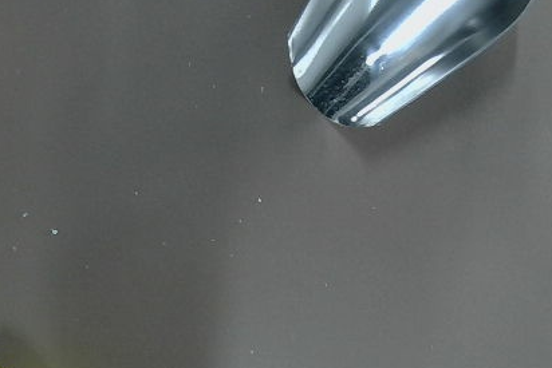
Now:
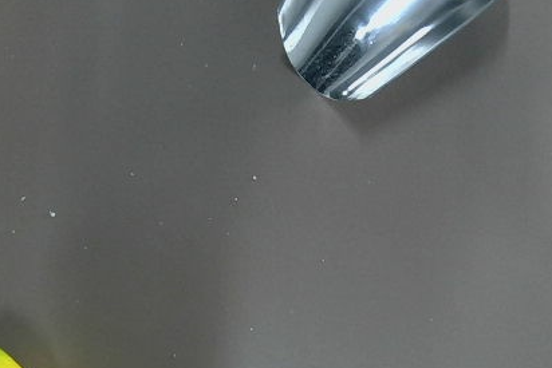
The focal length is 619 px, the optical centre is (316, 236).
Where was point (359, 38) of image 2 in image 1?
[369, 63]
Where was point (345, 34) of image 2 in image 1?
[354, 59]
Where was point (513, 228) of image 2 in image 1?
[516, 257]
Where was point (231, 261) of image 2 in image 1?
[233, 283]
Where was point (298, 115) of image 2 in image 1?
[304, 139]
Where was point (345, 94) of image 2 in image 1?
[353, 120]
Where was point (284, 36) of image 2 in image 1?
[294, 61]
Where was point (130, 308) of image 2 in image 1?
[131, 328]
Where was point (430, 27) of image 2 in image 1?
[441, 56]
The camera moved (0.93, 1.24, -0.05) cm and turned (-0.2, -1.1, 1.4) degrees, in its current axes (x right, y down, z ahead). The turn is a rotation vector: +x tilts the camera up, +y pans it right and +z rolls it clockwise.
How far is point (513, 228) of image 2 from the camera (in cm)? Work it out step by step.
In image 1: (516, 257)
Lens distortion: small
Without the rotation = (516, 257) rotated by (0.2, 1.1, -1.4) degrees = (530, 250)
Shift in y = 250 - 228 = 22 px
Pixels from centre = 250 - 236 = 14 px
Depth = (focal length × move down - pixels from centre × move ahead) / shift = (619 × 1.24 - 14 × (-0.05)) / 22 = (767.56 - (-0.7)) / 22 = 768.26 / 22 = 34.9 cm
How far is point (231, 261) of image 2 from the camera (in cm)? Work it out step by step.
In image 1: (233, 283)
Lens distortion: small
Without the rotation = (233, 283) rotated by (0.2, 1.1, -1.4) degrees = (246, 283)
Shift in y = 283 - 261 = 22 px
Pixels from centre = 283 - 236 = 47 px
Depth = (focal length × move down - pixels from centre × move ahead) / shift = (619 × 1.24 - 47 × (-0.05)) / 22 = (767.56 - (-2.35)) / 22 = 769.91 / 22 = 35.0 cm
